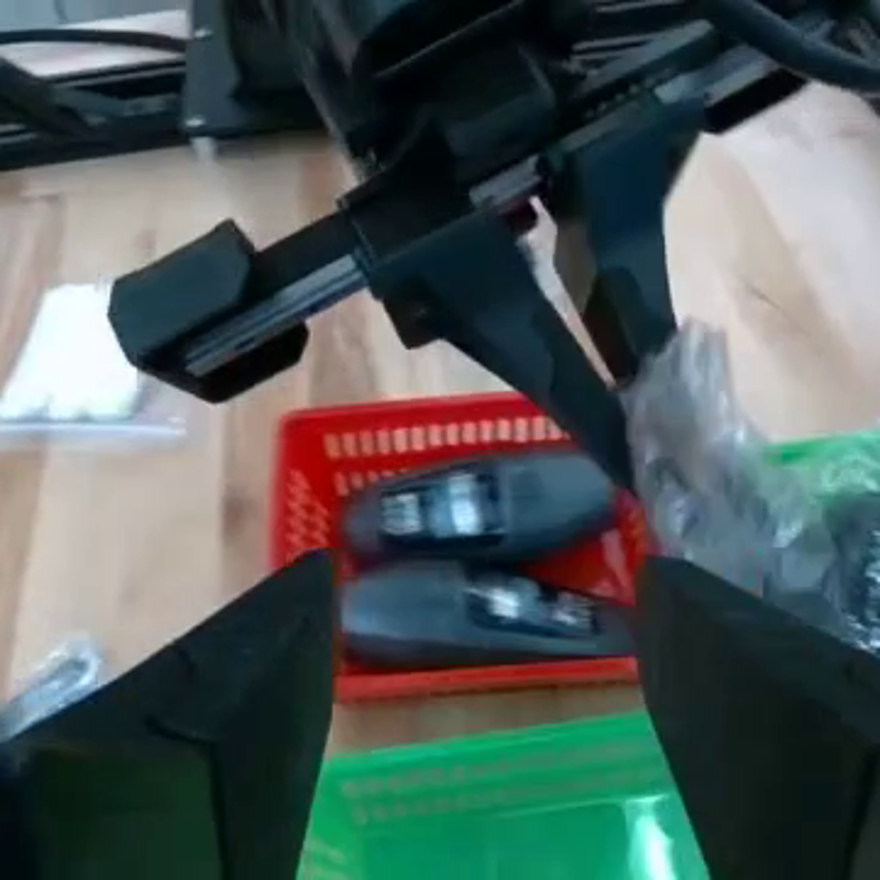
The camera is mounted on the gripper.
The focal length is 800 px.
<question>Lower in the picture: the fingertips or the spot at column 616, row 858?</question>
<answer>the spot at column 616, row 858</answer>
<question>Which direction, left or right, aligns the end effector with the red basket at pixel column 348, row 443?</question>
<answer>left</answer>
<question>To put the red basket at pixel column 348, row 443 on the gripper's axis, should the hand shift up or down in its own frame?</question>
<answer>down</answer>
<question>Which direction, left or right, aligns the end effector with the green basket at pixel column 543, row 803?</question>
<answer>right</answer>
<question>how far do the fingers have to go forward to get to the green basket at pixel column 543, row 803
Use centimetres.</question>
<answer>11.5 cm</answer>
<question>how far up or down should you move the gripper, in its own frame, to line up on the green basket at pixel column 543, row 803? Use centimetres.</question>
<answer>15.6 cm down</answer>
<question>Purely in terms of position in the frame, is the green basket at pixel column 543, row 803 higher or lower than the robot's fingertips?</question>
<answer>lower</answer>
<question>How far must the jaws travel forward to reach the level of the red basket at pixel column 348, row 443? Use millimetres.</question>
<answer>207 mm</answer>
